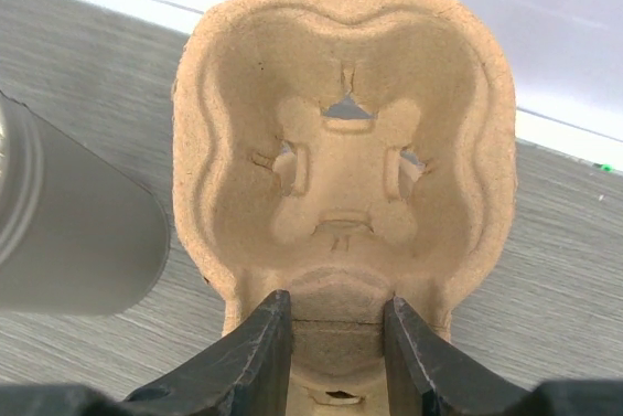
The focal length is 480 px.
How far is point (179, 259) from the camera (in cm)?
33.5
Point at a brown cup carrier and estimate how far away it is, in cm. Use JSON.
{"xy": [345, 100], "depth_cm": 17.8}
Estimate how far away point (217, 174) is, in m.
0.14
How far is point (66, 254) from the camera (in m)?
0.23
